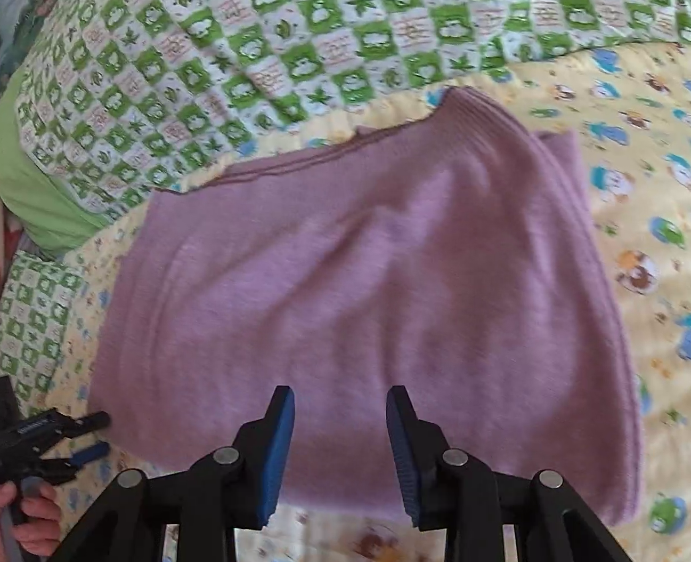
The spot at [588, 364] appears at a camera distance of 0.122 m.
In camera coordinates, the spot at [314, 552] has a depth of 0.154 m.
The spot at [339, 184] is at a depth of 0.267 m.
The spot at [396, 271] sits 0.206 m from the camera.
The distance separating the spot at [226, 265] and the spot at [525, 209] is roughly 0.228 m.
